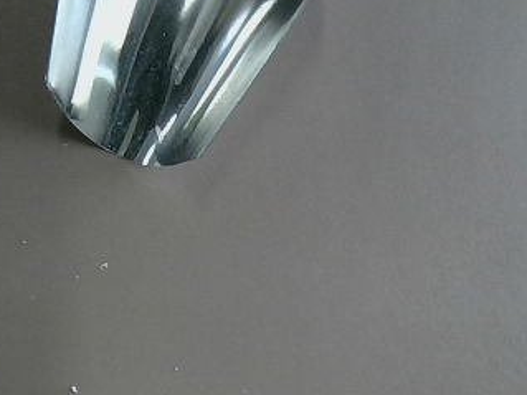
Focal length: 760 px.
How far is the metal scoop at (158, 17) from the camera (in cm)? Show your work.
Physical size ≈ 9.2 cm
Opposite edges: (56, 2), (283, 36)
Size in pixels = √((283 - 56)² + (36 - 2)²) = 230 px
Distance = focal length · physical size / size in pixels = 760 · 9.2 / 230 = 30.4 cm
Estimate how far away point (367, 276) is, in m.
0.337
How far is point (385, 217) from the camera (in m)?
0.336
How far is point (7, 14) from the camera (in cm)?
32.1
